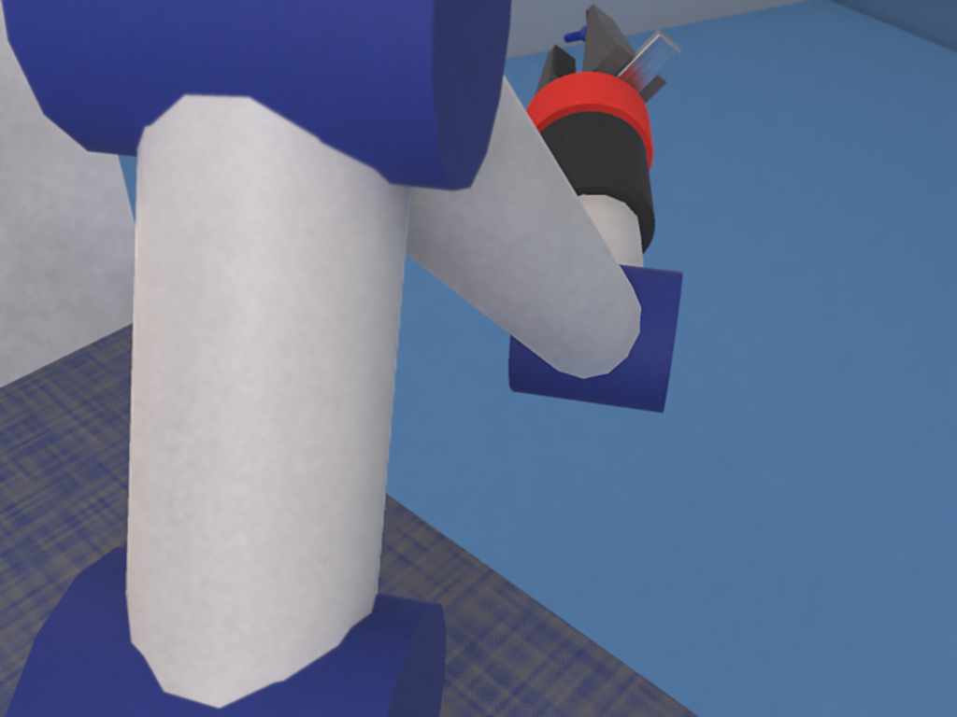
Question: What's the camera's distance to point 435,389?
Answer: ~77.2 in

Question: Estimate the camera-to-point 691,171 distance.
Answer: ~106.8 in

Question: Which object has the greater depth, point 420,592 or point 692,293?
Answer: point 692,293

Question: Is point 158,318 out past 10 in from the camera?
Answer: nope

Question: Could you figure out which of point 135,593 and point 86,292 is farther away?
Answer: point 86,292

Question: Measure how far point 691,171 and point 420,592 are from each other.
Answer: ~95.6 in

